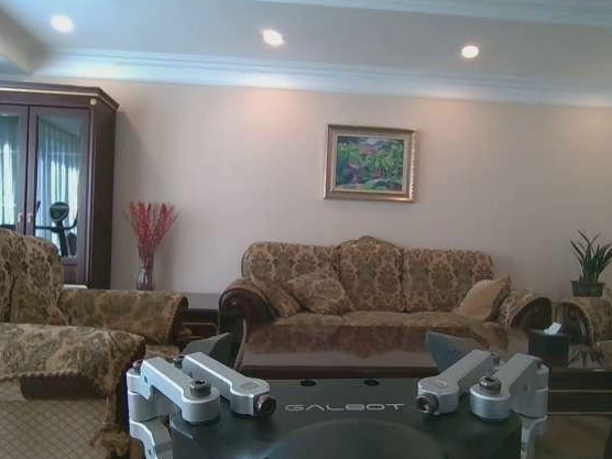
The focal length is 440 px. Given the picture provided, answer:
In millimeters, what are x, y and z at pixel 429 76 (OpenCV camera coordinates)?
(1114, -1373, 3923)

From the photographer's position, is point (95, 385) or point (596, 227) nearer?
point (95, 385)

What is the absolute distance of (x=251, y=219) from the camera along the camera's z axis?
3794 mm

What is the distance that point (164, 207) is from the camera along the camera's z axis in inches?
145.31

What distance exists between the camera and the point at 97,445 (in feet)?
4.244

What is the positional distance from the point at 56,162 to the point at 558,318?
382.6 cm

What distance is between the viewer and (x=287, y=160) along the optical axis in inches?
150.89

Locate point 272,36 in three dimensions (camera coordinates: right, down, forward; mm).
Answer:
(-257, -1474, 3359)

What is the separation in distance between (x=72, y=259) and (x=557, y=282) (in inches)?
163.74

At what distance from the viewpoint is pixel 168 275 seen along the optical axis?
372.5 cm

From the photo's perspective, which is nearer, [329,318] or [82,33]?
[329,318]

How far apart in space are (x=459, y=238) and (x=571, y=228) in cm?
108.6

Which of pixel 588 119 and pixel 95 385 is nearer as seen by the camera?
pixel 95 385

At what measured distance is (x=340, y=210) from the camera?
3.855m

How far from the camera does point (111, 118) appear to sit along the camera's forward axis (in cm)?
361.1

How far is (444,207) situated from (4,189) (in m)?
3.590

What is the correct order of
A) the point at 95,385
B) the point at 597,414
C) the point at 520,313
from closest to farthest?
the point at 95,385 < the point at 597,414 < the point at 520,313

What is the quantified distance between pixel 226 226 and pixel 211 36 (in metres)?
1.517

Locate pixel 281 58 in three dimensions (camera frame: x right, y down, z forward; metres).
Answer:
(-0.212, -1.462, 3.761)

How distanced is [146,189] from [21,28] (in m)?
1.510

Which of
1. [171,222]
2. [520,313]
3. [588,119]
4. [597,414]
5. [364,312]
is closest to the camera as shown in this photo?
[597,414]

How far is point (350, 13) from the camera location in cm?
296.3

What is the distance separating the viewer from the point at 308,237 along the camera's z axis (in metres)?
3.826
